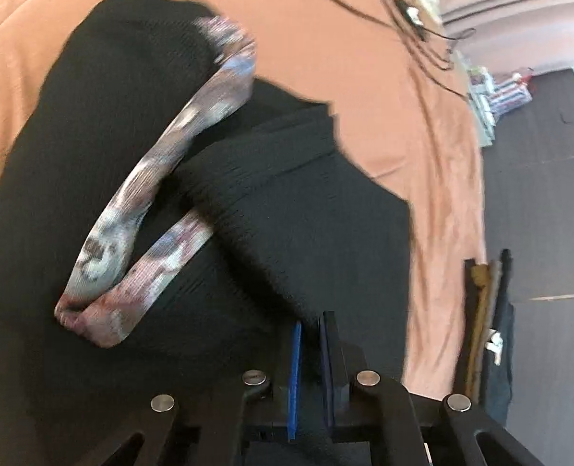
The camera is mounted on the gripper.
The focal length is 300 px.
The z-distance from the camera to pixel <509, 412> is 91.4 cm.
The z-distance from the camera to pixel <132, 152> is 10.8 cm.
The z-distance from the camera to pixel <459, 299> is 38.9 cm.
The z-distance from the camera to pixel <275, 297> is 12.0 cm.
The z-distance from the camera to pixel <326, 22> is 25.8 cm.
